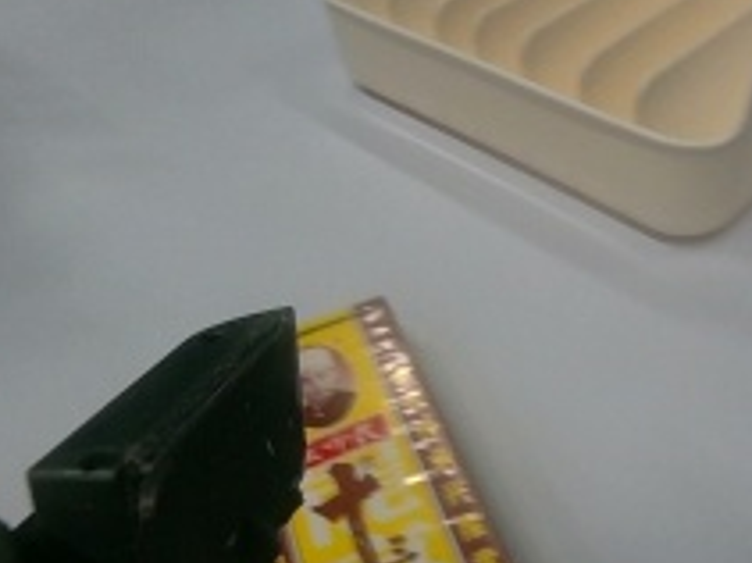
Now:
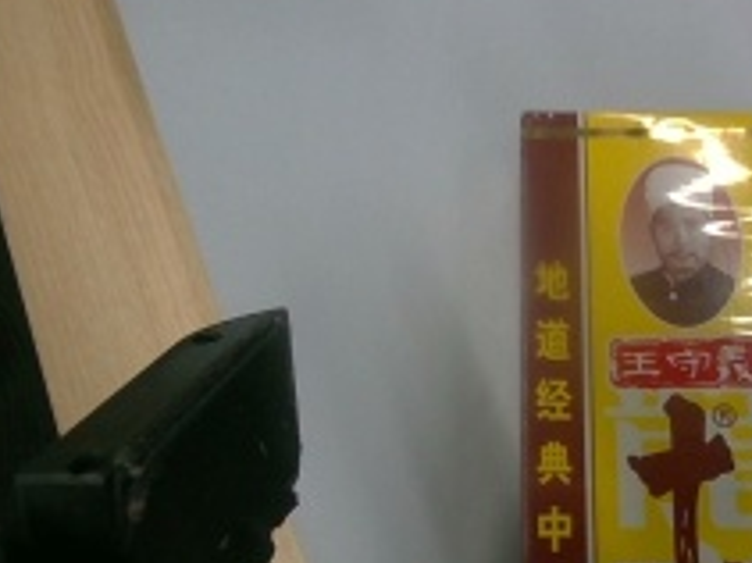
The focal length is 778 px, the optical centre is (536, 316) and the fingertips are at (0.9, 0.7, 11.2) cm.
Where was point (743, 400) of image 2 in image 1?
[376, 449]
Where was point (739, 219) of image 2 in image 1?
[350, 360]
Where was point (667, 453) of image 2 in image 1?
[337, 496]
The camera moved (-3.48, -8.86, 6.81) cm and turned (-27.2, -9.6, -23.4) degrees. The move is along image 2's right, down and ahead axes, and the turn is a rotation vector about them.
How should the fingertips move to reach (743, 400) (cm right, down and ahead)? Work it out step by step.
In image 1: (376, 449)
Lens distortion: small
Corrected for the turn = (376, 449) rotated by (27.2, 9.6, 23.4) degrees = (540, 30)
Disparity in y = 30 - 400 = -370 px
Pixels from centre = 30 - 316 = -286 px
Depth = (focal length * move down - pixels from centre * move ahead) / disparity = (778 * (-8.86) - (-286) * 6.81) / (-370) = (-6893.08 - (-1947.66)) / (-370) = -4945.42 / (-370) = 13.4 cm
Right of the camera = (x - centre x) * depth / focal length = (743 - 536) * 13.4 / 778 = 3.6 cm
Down from the camera = (y - centre y) * depth / focal length = (400 - 316) * 13.4 / 778 = 1.4 cm
From the fingertips = (right, down, depth) - fingertips = (3.6, 1.4, 13.4) - (0.9, 0.7, 11.2) = (2.7, 0.7, 2.2) cm
If I closed now, would that point be between the fingertips? no
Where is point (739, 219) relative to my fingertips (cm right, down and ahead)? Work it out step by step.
In image 1: (350, 360)
Lens distortion: small
Corrected for the turn = (350, 360) rotated by (27.2, 9.6, 23.4) degrees = (548, -76)
Disparity in y = -76 - 219 = -295 px
Pixels from centre = -76 - 316 = -392 px
Depth = (focal length * move down - pixels from centre * move ahead) / disparity = (778 * (-8.86) - (-392) * 6.81) / (-295) = (-6893.08 - (-2669.52)) / (-295) = -4223.56 / (-295) = 14.3 cm
Right of the camera = (x - centre x) * depth / focal length = (739 - 536) * 14.3 / 778 = 3.7 cm
Down from the camera = (y - centre y) * depth / focal length = (219 - 316) * 14.3 / 778 = -1.8 cm
From the fingertips = (right, down, depth) - fingertips = (3.7, -1.8, 14.3) - (0.9, 0.7, 11.2) = (2.8, -2.5, 3.1) cm
If I closed now, would that point be between the fingertips? no
